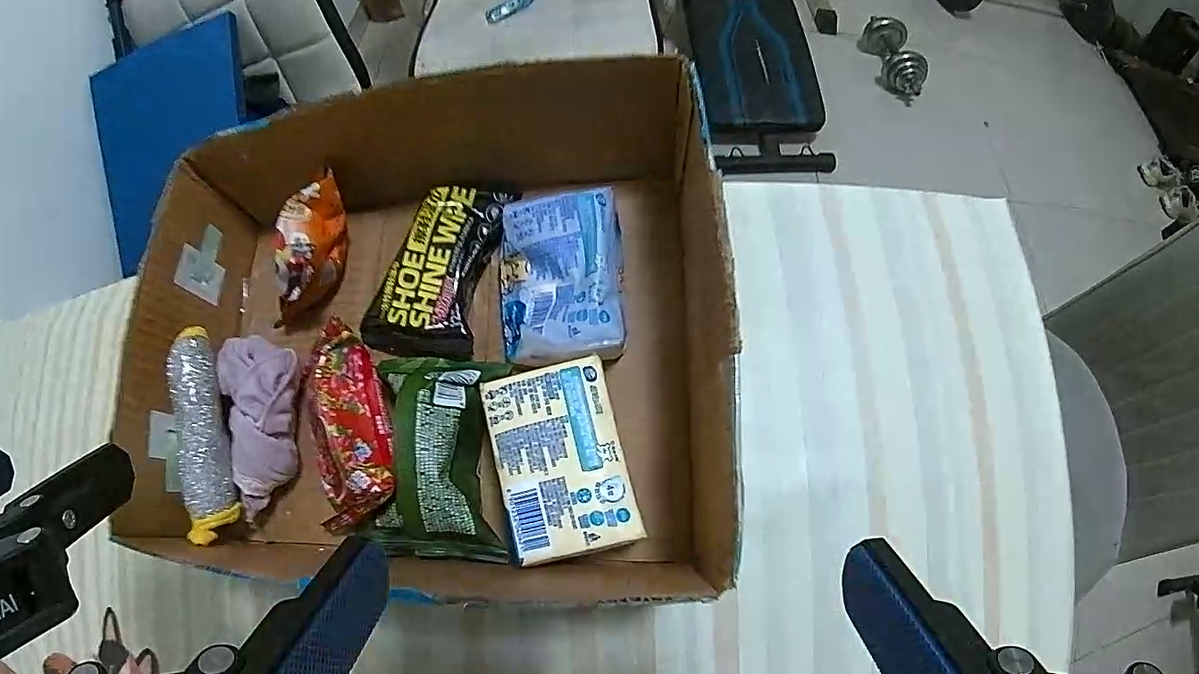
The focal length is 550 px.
**Question:** Taking image rows numbered from the bottom, is the row of the black pouch minus the row of the green packet near column 440, row 458 negative or positive?
**Answer:** positive

**Question:** Trimming the picture strip by strip from its top, does the black pouch survive longer than the green packet near column 440, row 458?
**Answer:** no

